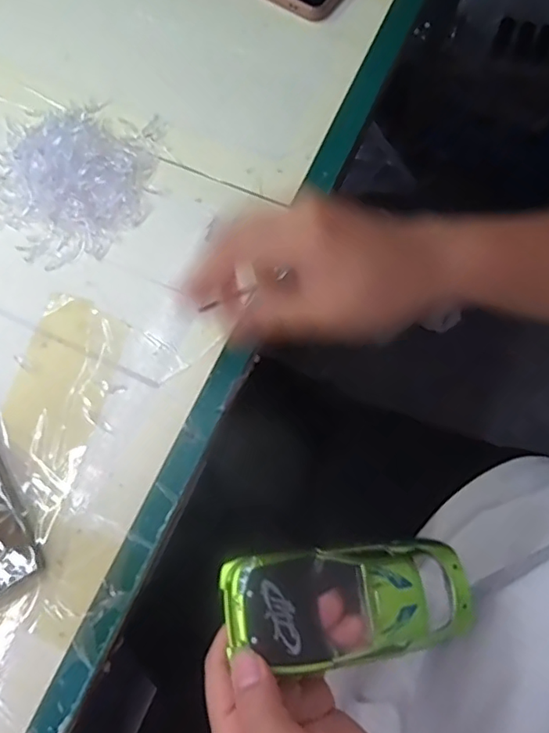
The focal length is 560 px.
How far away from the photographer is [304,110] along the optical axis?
368mm

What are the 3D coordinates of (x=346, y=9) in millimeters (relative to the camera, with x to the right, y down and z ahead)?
(49, -247, 385)

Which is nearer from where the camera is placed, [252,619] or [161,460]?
[252,619]

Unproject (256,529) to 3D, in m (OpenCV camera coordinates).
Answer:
(-0.019, 0.152, 0.538)

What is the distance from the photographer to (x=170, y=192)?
34.9 centimetres

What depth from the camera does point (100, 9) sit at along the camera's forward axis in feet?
1.27

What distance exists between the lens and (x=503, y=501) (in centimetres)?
42.4

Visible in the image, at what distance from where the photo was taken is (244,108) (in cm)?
36.9

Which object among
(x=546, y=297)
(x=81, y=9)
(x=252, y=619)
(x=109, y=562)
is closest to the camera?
(x=252, y=619)

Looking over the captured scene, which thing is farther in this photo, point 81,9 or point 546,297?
point 81,9

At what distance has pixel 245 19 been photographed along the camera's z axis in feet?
1.26

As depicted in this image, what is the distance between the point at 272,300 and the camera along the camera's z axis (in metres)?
0.26

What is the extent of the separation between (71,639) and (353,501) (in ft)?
1.07

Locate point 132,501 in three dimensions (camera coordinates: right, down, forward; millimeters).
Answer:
(-77, 72, 299)

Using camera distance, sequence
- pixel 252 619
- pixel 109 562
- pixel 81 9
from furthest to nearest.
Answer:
pixel 81 9, pixel 109 562, pixel 252 619

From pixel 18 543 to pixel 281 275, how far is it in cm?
19.1

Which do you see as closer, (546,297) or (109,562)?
(109,562)

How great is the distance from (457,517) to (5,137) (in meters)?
0.41

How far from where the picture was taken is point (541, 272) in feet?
1.05

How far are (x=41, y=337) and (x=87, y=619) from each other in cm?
15.6

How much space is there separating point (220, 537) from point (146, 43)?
41.3 cm

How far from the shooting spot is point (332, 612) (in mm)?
272

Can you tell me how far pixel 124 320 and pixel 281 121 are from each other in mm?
169
